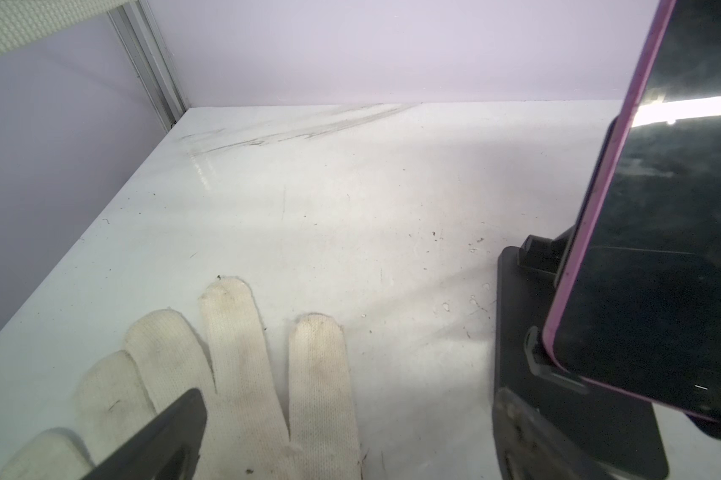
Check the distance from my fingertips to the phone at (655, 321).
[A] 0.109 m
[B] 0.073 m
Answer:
A
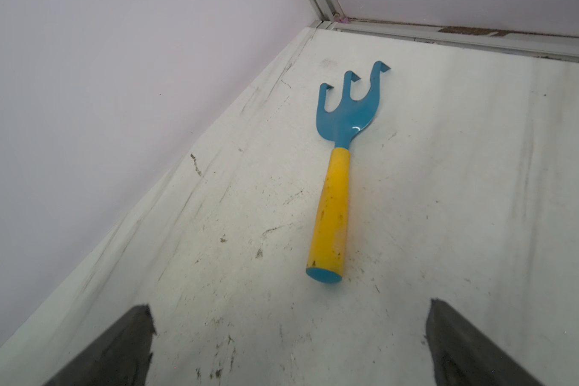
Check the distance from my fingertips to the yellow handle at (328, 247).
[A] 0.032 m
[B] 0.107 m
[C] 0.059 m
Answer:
B
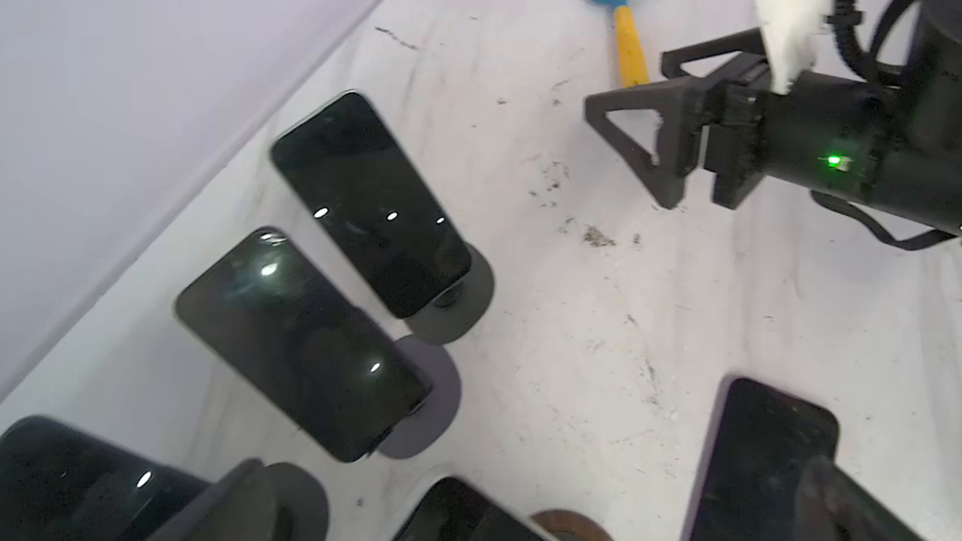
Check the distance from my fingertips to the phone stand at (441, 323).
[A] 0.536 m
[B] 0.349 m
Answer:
B
